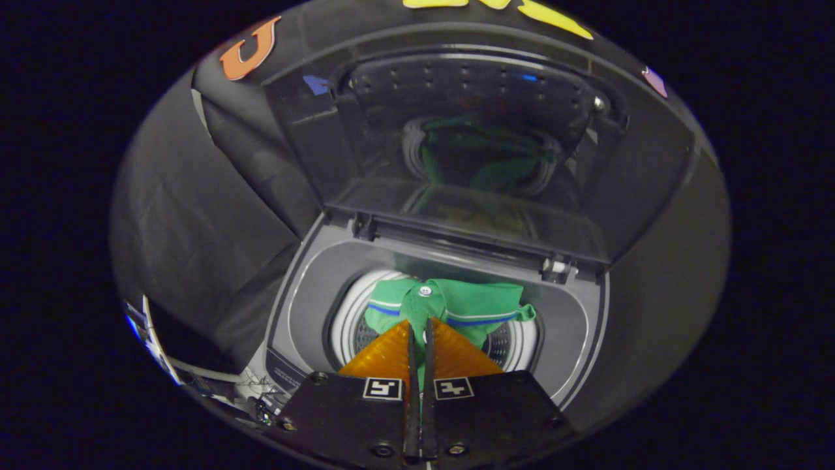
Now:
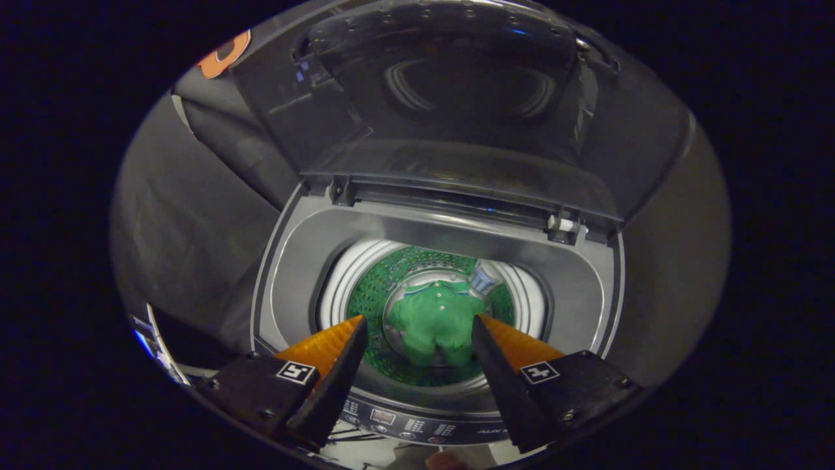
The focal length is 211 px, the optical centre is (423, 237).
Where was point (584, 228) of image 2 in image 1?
[575, 269]
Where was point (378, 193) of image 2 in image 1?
[396, 231]
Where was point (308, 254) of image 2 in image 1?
[326, 278]
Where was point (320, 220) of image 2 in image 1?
[340, 249]
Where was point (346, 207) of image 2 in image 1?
[366, 242]
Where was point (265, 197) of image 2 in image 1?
[275, 211]
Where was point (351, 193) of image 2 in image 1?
[372, 229]
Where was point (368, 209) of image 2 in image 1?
[386, 245]
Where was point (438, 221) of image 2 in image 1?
[446, 261]
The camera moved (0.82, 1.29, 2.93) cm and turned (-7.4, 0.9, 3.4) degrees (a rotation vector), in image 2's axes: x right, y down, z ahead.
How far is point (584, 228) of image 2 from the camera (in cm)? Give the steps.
Match in image 1: (575, 269)
Lens distortion: too large to triangulate
Estimated depth ≈ 13.8 cm
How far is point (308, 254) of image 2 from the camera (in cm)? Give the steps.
Match in image 1: (326, 278)
Lens distortion: too large to triangulate
Estimated depth ≈ 20.8 cm
